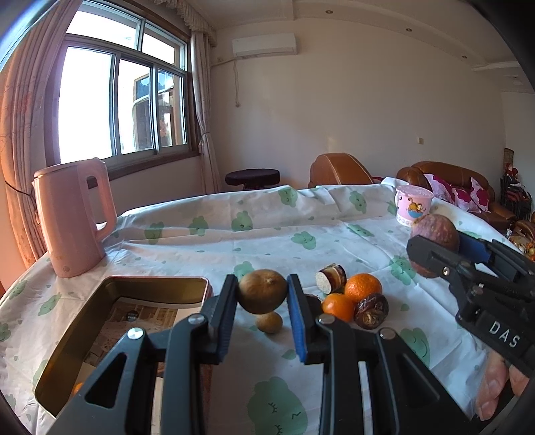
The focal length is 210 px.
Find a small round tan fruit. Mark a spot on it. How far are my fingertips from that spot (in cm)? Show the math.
Where the fingertips would meet: pixel (261, 282), depth: about 13.1 cm
Small round tan fruit: pixel (262, 289), depth: about 10.3 cm
Ahead = object depth - fingertip depth = 10.3 - 13.1 = -2.8 cm
Right of the fingertips: about 0.1 cm
Down from the fingertips: about -0.4 cm
Total distance = sqrt(ahead^2 + right^2 + down^2) = sqrt((-2.8)^2 + 0.1^2 + (-0.4)^2) = 2.8 cm
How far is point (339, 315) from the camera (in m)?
0.179
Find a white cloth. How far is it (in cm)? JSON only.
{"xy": [285, 230], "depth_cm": 40.5}
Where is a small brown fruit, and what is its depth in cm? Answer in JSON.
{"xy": [372, 310], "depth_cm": 16.5}
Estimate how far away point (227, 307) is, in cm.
8.9
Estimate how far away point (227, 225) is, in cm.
42.1
